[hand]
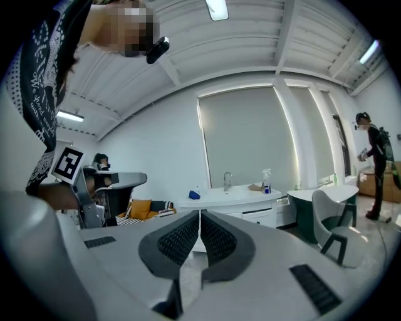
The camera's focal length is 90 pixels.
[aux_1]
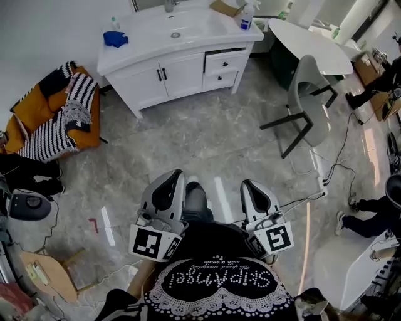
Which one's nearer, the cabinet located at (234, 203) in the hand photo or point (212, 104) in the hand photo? cabinet located at (234, 203) in the hand photo
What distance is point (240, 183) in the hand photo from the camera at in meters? 1.38
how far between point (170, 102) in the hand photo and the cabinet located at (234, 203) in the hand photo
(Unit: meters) 2.00
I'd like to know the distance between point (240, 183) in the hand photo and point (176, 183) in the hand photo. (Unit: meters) 1.01
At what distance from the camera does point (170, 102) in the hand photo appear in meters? 1.63
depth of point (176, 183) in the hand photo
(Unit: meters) 1.47
